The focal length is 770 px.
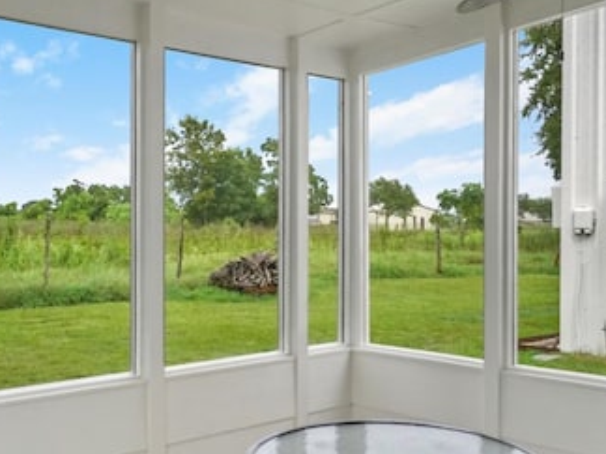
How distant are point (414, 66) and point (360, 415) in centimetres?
230

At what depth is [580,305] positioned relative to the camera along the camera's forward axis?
14.1 feet

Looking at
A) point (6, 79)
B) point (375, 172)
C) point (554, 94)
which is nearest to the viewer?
point (6, 79)

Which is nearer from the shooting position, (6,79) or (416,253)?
(6,79)

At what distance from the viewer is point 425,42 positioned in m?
4.80

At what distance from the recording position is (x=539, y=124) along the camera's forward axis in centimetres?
439

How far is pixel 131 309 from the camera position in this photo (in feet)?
13.3

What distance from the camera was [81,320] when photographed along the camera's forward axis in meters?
3.90

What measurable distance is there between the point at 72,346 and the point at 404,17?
103 inches

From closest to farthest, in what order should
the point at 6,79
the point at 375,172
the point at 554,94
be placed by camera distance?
1. the point at 6,79
2. the point at 554,94
3. the point at 375,172

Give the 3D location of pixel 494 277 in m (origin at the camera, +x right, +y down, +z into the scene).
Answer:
(1.06, 0.28, 4.36)

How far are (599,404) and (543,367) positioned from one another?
41 cm

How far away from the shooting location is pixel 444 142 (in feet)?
15.9

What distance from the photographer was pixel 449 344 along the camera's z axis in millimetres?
4819

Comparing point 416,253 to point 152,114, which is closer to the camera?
point 152,114

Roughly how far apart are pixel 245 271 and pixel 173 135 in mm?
961

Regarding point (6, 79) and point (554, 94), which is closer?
point (6, 79)

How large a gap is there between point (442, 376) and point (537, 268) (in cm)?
87

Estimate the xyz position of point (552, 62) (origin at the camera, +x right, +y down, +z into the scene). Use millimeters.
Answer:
(1355, -895, 4366)

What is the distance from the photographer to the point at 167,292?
4.23 m

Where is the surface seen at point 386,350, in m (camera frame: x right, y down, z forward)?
(0.54, 0.81, 5.08)

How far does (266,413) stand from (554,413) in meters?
1.62

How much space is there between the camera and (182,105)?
4343mm
